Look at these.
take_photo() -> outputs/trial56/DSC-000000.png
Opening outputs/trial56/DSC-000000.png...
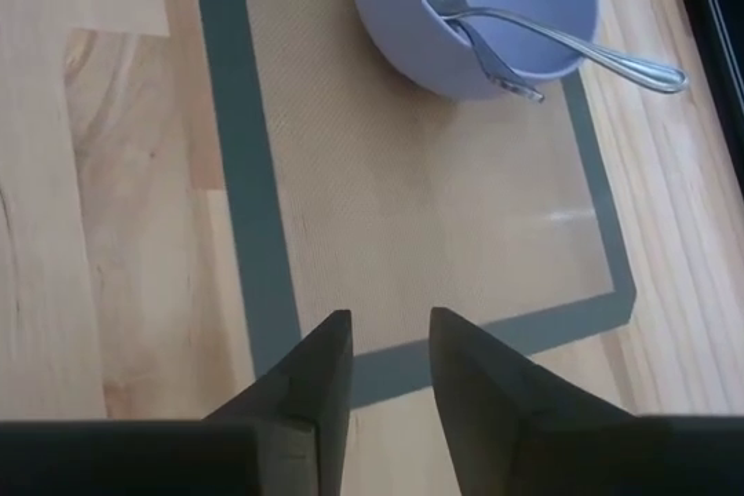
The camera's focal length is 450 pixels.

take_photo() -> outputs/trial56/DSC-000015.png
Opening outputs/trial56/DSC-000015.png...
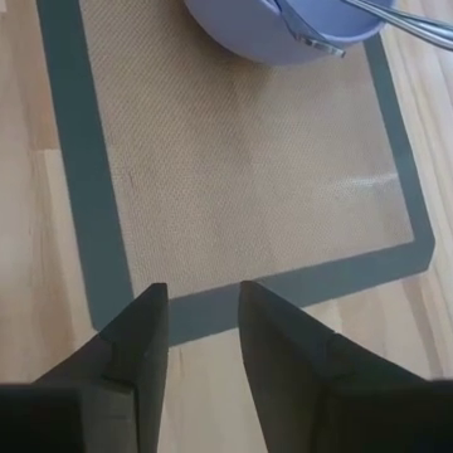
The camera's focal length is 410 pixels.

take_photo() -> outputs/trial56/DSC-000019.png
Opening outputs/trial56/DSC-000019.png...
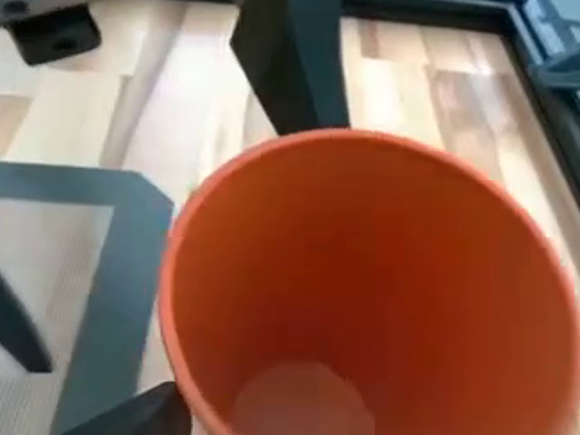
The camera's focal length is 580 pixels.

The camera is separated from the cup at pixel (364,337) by 17.5 centimetres.
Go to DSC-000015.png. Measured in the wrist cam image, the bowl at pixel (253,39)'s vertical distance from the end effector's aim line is 7.5 centimetres up.
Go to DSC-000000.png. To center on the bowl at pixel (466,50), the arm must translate right.
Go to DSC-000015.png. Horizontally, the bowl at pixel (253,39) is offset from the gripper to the right.
